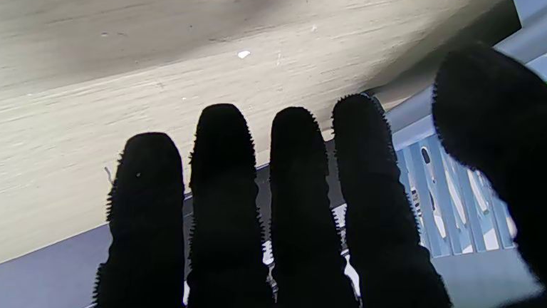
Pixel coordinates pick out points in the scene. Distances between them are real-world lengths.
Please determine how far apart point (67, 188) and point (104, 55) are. 176 millimeters
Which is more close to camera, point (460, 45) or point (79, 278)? point (460, 45)
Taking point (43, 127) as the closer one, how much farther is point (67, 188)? 106 millimeters
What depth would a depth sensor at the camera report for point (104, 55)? 146 millimeters
